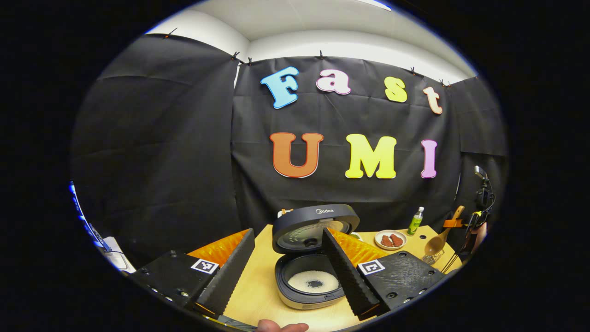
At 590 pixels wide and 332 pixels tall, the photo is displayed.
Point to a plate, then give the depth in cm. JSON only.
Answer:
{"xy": [390, 240], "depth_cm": 55.2}

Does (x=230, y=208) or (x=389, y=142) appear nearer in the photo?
(x=389, y=142)

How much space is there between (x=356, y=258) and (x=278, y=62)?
122.3 cm

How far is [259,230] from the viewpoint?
0.962 meters

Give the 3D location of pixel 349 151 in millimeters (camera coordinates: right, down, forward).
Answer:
(315, -117, 822)

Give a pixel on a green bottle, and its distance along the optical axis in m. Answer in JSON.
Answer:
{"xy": [415, 221], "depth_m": 0.545}

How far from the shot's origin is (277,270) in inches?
12.81

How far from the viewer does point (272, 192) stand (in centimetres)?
90.9

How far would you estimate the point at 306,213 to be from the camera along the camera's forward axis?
10.85 inches

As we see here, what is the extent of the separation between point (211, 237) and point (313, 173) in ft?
2.603

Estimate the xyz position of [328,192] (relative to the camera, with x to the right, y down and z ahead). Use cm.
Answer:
(19.8, 16.2, 86.2)

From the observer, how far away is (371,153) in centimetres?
79.2

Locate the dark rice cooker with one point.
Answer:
(309, 295)

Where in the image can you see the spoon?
(436, 242)

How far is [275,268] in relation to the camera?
1.099 ft

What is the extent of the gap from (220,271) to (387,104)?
106.0 cm

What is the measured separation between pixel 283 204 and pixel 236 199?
13.47 inches

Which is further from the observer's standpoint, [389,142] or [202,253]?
[389,142]

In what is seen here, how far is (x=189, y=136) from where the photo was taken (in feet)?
1.956

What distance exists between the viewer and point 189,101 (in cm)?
54.1
